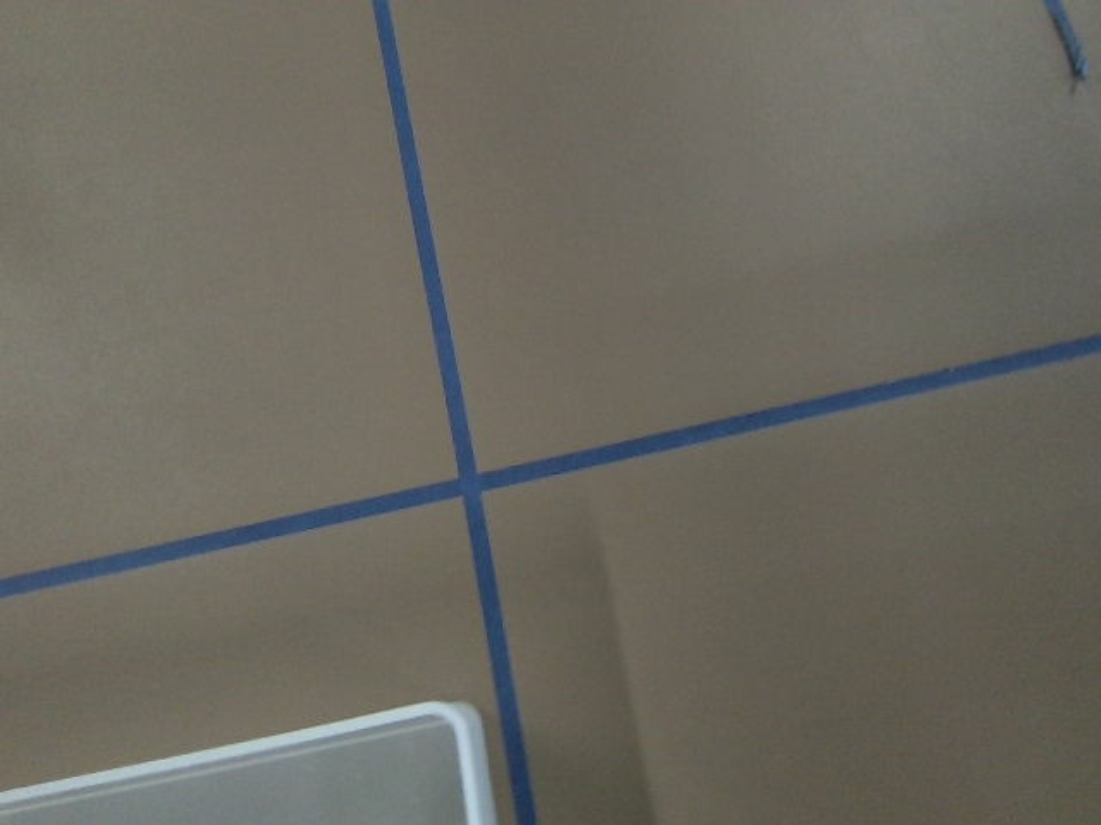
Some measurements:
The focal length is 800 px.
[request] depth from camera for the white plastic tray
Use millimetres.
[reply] approximately 381 mm
